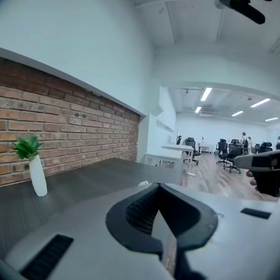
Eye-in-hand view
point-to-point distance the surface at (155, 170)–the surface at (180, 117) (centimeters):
555
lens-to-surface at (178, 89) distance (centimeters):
341
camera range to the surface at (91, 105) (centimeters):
83
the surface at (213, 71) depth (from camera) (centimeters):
115
